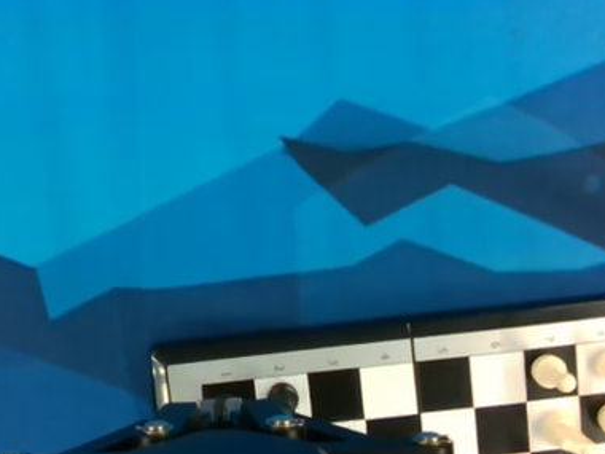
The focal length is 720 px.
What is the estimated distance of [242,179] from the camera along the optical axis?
0.309 metres

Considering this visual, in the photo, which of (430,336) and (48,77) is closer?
(48,77)

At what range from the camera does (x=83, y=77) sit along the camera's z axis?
0.296 meters

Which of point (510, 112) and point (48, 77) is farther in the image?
point (510, 112)

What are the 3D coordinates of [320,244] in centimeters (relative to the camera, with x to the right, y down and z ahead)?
(0.8, 0.8, 31.6)

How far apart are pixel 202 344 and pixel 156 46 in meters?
0.129

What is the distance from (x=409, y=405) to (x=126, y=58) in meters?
0.191

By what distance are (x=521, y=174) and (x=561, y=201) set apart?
0.069ft

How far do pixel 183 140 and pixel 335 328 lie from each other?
10.6cm

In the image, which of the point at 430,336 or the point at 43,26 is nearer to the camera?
the point at 43,26

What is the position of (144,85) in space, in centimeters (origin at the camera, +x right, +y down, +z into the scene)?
(-6.7, -6.0, 29.9)

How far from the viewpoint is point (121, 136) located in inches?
11.85

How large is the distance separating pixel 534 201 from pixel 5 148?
22.8 centimetres

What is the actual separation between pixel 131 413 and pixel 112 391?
13 mm

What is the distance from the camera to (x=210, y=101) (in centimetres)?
30.3

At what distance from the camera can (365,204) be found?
0.316m

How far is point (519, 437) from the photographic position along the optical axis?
32.2 centimetres

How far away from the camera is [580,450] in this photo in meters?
0.317

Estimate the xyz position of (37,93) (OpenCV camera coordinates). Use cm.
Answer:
(-11.2, -5.7, 29.5)

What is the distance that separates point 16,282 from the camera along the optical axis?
30.3cm

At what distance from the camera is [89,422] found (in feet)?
1.028
